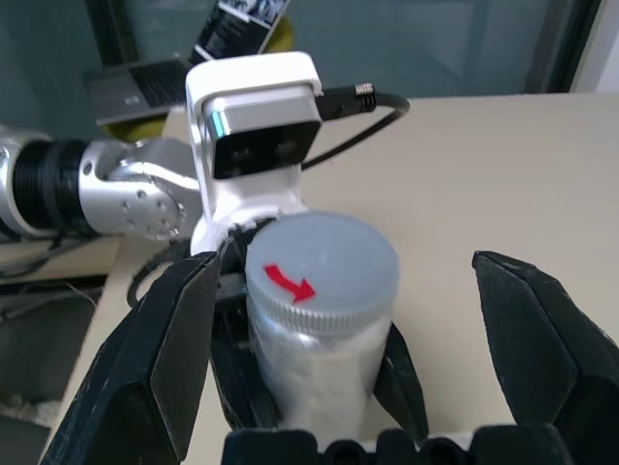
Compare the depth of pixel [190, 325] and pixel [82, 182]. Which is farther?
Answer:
Pixel [82, 182]
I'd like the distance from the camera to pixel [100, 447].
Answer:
0.065 meters
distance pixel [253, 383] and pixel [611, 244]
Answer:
0.415 meters
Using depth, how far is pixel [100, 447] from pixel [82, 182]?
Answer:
0.220 meters
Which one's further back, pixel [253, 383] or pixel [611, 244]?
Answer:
Pixel [611, 244]
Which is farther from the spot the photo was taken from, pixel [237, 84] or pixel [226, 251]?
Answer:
Pixel [226, 251]
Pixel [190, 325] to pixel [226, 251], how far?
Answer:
0.105 meters
